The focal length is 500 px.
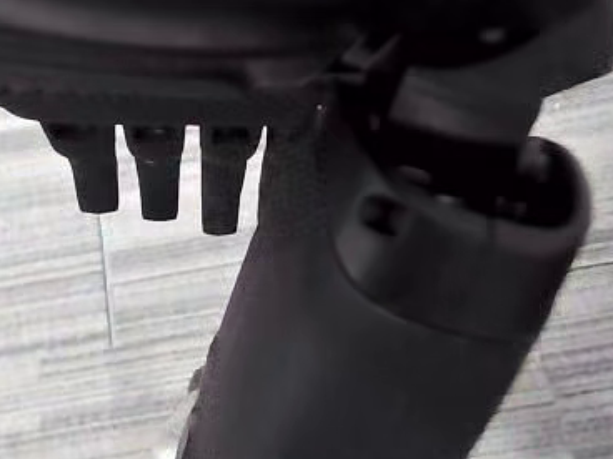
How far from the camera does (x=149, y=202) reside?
0.523 feet

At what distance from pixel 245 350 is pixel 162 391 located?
0.554m

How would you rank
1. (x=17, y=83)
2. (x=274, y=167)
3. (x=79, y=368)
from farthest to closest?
(x=79, y=368)
(x=274, y=167)
(x=17, y=83)

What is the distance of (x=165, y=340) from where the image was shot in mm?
604

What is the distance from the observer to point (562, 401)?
0.606m

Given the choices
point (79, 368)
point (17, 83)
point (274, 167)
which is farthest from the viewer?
point (79, 368)

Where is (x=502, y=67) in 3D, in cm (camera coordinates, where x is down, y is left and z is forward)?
(-1.6, -1.9, 5.5)

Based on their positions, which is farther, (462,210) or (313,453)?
(313,453)

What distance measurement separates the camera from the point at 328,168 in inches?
2.56

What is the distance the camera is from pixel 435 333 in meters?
0.064

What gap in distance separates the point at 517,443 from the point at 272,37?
0.638 meters

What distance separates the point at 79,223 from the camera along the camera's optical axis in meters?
0.633

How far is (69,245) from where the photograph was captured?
625mm

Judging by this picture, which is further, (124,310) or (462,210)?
(124,310)

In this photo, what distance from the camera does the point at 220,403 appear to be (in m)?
0.093

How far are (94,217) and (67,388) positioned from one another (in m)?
0.221

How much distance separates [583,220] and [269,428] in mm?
53

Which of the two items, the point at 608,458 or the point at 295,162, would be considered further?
the point at 608,458

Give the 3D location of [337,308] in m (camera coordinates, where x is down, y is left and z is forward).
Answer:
(0.011, -0.004, 0.068)

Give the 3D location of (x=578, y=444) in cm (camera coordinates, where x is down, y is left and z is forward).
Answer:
(23.1, -28.6, 59.6)

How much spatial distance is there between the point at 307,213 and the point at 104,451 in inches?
24.02

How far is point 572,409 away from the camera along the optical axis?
1.985 ft
